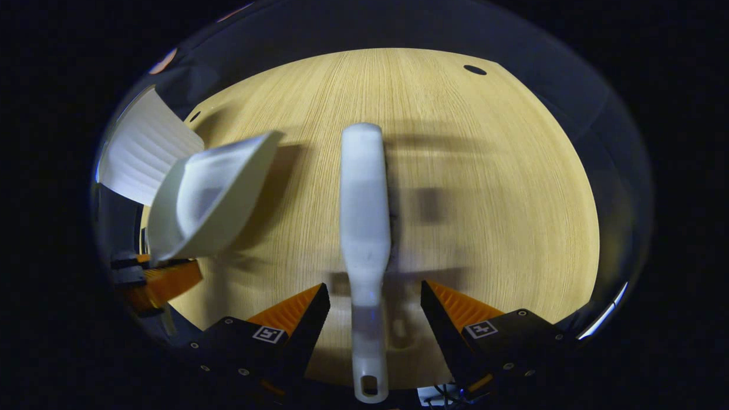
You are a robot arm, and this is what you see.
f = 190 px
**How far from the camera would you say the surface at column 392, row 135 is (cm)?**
21.6 cm

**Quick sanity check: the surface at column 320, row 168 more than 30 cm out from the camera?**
No

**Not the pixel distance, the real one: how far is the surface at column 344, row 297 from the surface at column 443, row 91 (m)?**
0.360 m

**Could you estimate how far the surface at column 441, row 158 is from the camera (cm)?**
19.8 cm

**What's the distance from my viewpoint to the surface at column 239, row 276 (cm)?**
17.8 cm

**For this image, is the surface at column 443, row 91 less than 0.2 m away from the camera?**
No

